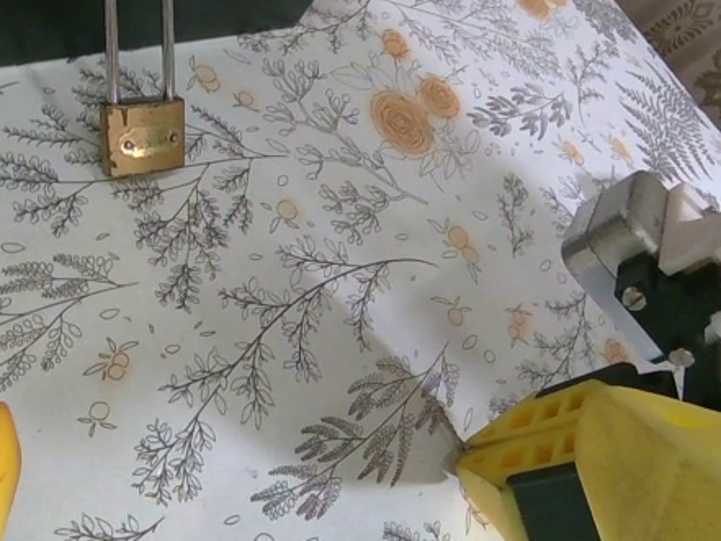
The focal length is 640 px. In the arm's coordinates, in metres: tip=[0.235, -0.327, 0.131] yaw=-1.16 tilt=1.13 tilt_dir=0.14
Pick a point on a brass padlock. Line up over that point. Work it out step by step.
Brass padlock: at (144, 139)
Where the gripper would land: (95, 522)
Offset right in the picture ≈ -0.008 m (measured parallel to the ground, though from here the point appears right of the landing spot)
Offset up in the picture ≈ 0.118 m
Picture right, in the arm's axes = (cos(yaw), sin(yaw)) = (cos(-1.16), sin(-1.16)) = (0.399, -0.917)
Picture up, in the arm's axes = (-sin(yaw), cos(yaw)) = (0.917, 0.399)
Move = offset right * picture right + offset up * picture up = -0.008 * (0.399, -0.917) + 0.118 * (0.917, 0.399) = (0.105, 0.054) m
Goal = tip + move = (0.235, -0.327) + (0.105, 0.054) = (0.340, -0.273) m
Length of the move = sqrt(0.105^2 + 0.054^2) = 0.118 m
Lined up to begin with (within 0.02 m)? 0.118 >= 0.02, so no
